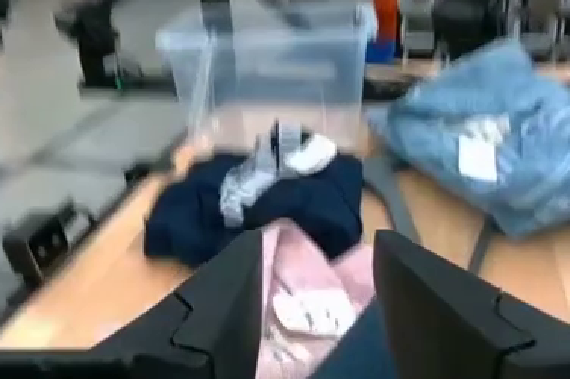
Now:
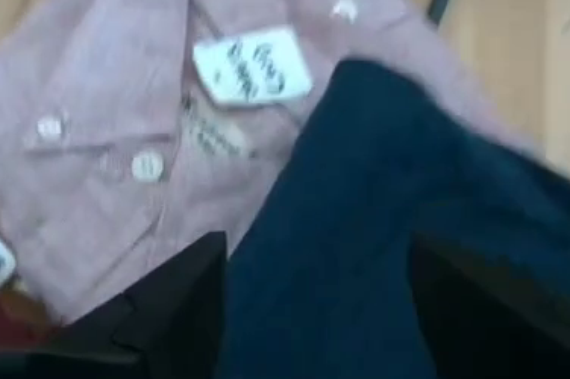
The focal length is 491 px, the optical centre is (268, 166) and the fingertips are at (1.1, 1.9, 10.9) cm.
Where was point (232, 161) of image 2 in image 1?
[298, 367]
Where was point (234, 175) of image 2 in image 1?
[298, 374]
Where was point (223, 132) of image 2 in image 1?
[292, 350]
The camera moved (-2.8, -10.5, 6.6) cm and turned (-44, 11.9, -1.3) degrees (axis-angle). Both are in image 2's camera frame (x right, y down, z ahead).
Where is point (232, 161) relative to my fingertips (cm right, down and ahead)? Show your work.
Same point in image 1: (298, 367)
Lens distortion: small
Corrected for the turn = (298, 367) rotated by (44, -11.9, 1.3) degrees = (190, -32)
Disparity in y = -32 − 161 = -193 px
Pixels from centre = -32 − 166 = -198 px
Depth = (focal length × move down − pixels from centre × move ahead) ÷ disparity = (491 × (-10.5) − (-198) × 6.6) ÷ (-193) = (-5155.5 − (-1306.8)) ÷ (-193) = -3848.7 ÷ (-193) = 19.9 cm
Right of the camera = (x − centre x) × depth ÷ focal length = (232 − 268) × 19.9 ÷ 491 = -1.5 cm
Down from the camera = (y − centre y) × depth ÷ focal length = (161 − 166) × 19.9 ÷ 491 = -0.2 cm
Offset = (right, down, depth) − fingertips = (-1.5, -0.2, 19.9) − (1.1, 1.9, 10.9) = (-2.6, -2.1, 9.0) cm
If I closed now, would that point be between the fingertips? no
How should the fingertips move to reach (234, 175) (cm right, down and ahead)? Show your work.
Same point in image 1: (298, 374)
Lens distortion: small
Corrected for the turn = (298, 374) rotated by (44, -11.9, 1.3) degrees = (190, -25)
Disparity in y = -25 − 175 = -200 px
Pixels from centre = -25 − 166 = -191 px
Depth = (focal length × move down − pixels from centre × move ahead) ÷ disparity = (491 × (-10.5) − (-191) × 6.6) ÷ (-200) = (-5155.5 − (-1260.6)) ÷ (-200) = -3894.9 ÷ (-200) = 19.5 cm
Right of the camera = (x − centre x) × depth ÷ focal length = (234 − 268) × 19.5 ÷ 491 = -1.4 cm
Down from the camera = (y − centre y) × depth ÷ focal length = (175 − 166) × 19.5 ÷ 491 = 0.4 cm
Offset = (right, down, depth) − fingertips = (-1.4, 0.4, 19.5) − (1.1, 1.9, 10.9) = (-2.5, -1.5, 8.6) cm
If I closed now, would that point be between the fingertips? no
